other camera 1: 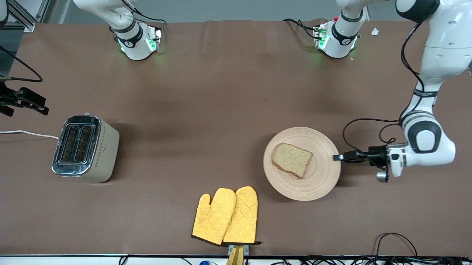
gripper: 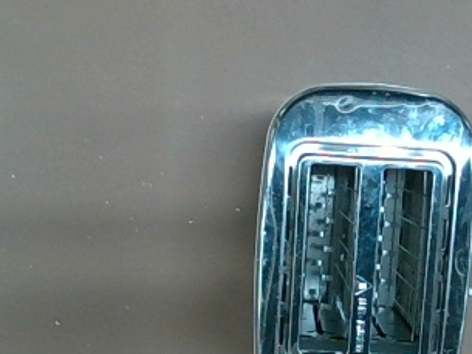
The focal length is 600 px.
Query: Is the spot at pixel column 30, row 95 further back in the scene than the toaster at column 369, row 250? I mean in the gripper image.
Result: yes
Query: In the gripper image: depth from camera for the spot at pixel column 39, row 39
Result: 61.9 centimetres
